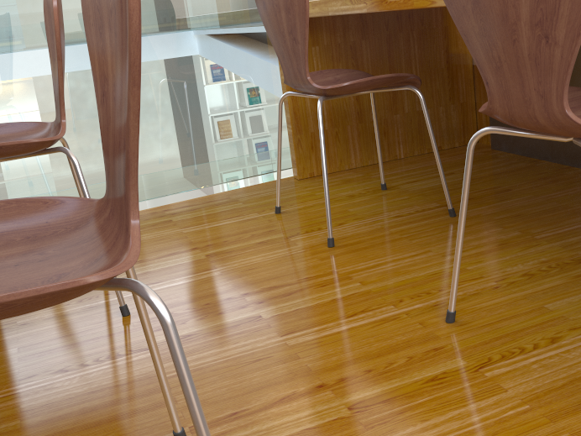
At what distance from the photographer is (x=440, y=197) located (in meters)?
2.18

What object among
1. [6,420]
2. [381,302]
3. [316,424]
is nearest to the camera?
[316,424]

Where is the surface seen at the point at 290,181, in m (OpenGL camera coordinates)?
(0.00, 0.13, -2.64)

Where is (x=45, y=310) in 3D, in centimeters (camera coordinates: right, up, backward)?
(-55, -21, -172)

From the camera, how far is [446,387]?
114 cm

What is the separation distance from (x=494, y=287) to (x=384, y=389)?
0.44 m

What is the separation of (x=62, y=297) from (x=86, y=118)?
1.83 metres

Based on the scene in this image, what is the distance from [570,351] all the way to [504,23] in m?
0.54

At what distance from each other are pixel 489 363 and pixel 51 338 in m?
0.88

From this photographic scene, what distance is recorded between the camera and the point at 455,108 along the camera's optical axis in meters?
2.80

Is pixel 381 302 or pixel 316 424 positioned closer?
pixel 316 424

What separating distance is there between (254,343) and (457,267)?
15.7 inches

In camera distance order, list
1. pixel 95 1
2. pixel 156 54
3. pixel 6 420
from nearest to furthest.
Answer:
pixel 95 1
pixel 6 420
pixel 156 54

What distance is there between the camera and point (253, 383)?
4.09ft

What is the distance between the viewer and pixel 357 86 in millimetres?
1842

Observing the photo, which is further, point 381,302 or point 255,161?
point 255,161

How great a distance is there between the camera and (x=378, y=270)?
1.67m

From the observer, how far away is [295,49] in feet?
6.17

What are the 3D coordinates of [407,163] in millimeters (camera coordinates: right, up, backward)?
(426, 198, -2684)

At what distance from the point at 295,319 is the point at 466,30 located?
648mm

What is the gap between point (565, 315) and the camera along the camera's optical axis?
1323 millimetres

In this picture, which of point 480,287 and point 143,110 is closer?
point 480,287

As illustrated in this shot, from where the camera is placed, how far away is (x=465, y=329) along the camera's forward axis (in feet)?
4.35
